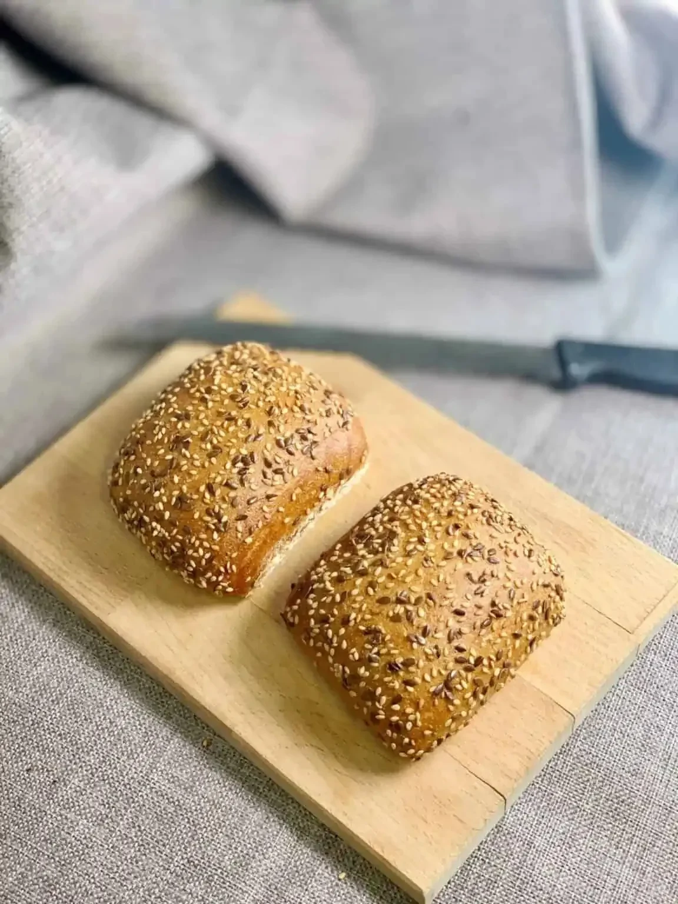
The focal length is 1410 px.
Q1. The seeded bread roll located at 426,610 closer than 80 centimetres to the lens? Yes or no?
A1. Yes

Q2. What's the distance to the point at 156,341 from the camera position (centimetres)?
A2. 65.5

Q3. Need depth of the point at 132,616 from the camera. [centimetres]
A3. 55.3

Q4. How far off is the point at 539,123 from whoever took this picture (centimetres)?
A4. 67.2

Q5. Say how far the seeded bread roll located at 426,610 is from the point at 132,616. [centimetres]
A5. 12.0

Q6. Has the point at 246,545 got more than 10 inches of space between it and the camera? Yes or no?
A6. Yes

